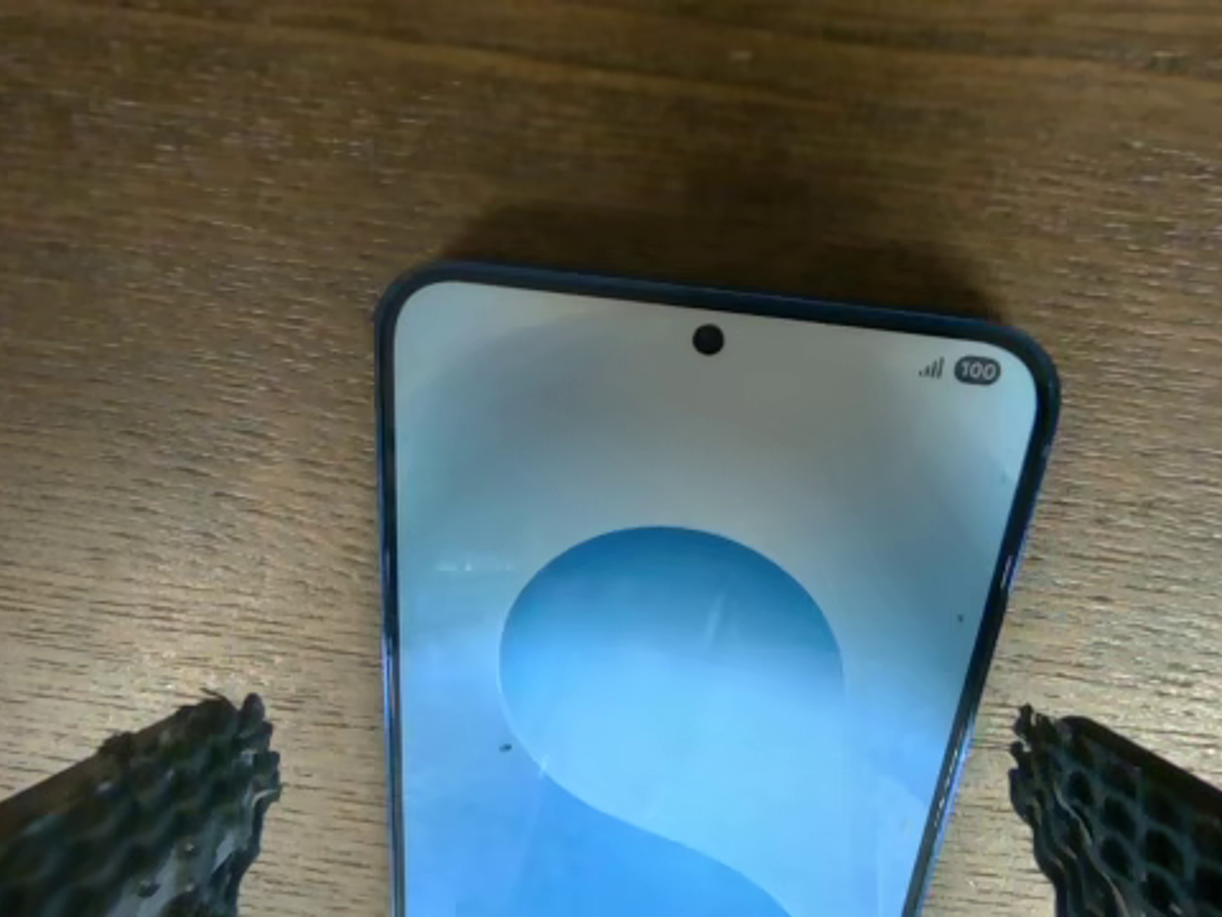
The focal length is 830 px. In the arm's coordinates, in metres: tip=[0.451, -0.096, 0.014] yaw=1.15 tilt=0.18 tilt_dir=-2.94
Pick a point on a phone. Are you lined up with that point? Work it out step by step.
Phone: pixel (706, 472)
Spot straight below the gripper: (662, 694)
Offset right in the image: about 0.005 m
Offset up in the image: about 0.031 m
Image right, in the arm's axes = (cos(yaw), sin(yaw)) = (cos(1.15), sin(1.15)) = (0.408, 0.913)
Image up, in the arm's axes = (-sin(yaw), cos(yaw)) = (-0.913, 0.408)
Move = offset right * image right + offset up * image up = 0.005 * (0.408, 0.913) + 0.031 * (-0.913, 0.408) = (-0.026, 0.017) m
New position = tip + move = (0.451, -0.096) + (-0.026, 0.017) = (0.425, -0.079) m
Length of the move = sqrt((-0.026)^2 + 0.017^2) = 0.031 m
Lined up (within 0.02 m)? 0.031 >= 0.02, so no
